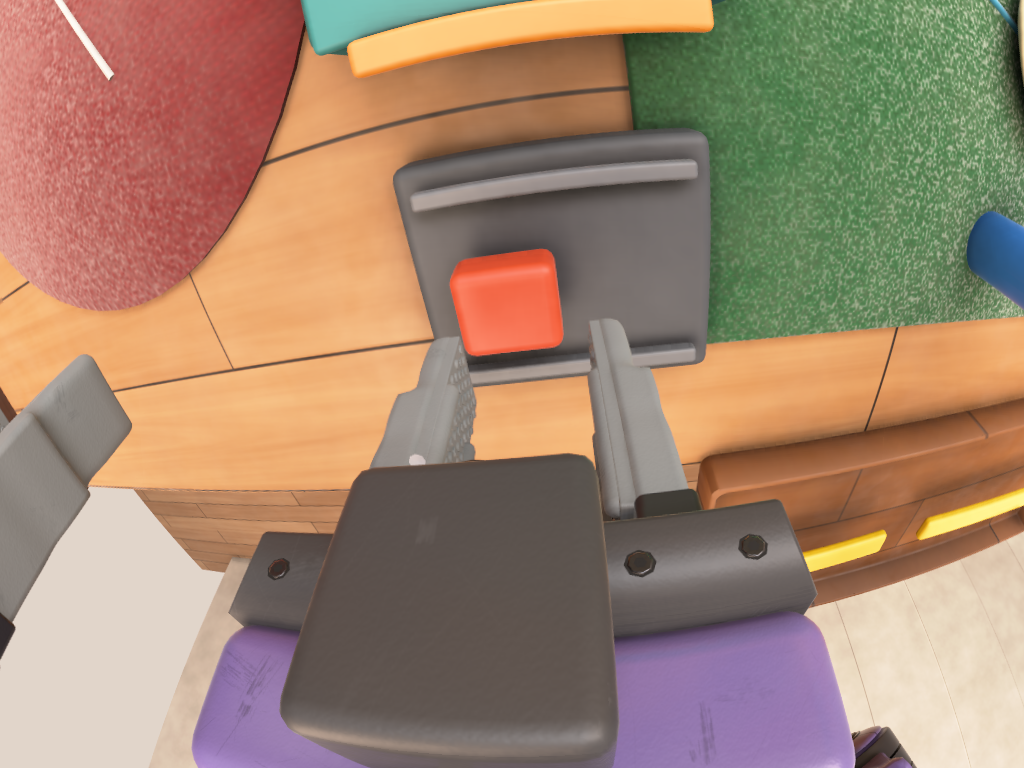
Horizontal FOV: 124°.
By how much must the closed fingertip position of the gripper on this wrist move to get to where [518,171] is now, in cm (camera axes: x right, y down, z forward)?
(-0.3, -8.2, 2.6)

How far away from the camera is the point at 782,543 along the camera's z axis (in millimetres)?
61

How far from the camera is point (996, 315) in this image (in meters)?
0.216

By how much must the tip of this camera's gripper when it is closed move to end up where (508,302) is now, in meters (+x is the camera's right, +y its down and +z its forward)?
(-0.007, -0.025, 0.024)

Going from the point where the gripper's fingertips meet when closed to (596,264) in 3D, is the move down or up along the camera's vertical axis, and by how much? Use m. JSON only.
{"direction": "up", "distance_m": 0.047}

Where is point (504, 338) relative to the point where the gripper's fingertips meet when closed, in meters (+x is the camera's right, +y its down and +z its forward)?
(-0.009, -0.012, 0.034)

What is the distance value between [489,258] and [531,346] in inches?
1.57

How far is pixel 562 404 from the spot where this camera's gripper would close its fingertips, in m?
0.133

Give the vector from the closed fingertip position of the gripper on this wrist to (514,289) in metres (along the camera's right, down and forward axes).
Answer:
(-0.005, -0.029, 0.021)

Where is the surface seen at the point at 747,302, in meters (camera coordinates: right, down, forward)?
(0.128, -0.044, 0.234)

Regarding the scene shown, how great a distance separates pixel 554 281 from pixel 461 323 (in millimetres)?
41

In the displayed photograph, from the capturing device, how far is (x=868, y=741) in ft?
0.571

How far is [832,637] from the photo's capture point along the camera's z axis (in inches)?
45.62

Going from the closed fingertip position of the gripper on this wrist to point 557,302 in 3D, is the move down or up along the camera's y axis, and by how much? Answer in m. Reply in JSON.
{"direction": "up", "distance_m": 0.025}

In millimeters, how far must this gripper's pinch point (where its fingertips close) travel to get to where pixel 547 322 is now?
34

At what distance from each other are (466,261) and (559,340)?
5.0 centimetres

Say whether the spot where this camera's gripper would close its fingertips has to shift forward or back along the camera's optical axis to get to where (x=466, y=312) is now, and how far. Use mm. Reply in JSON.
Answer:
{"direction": "forward", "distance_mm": 27}

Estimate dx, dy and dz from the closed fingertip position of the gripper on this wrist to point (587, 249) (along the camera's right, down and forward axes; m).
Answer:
(0.028, -0.053, 0.045)

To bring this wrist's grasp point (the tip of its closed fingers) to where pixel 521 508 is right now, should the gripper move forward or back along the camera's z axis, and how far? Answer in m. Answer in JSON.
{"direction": "back", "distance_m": 0.108}

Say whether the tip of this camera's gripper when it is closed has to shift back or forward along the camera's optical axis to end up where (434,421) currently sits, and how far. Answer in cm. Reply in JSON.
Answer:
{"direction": "back", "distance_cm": 4.0}
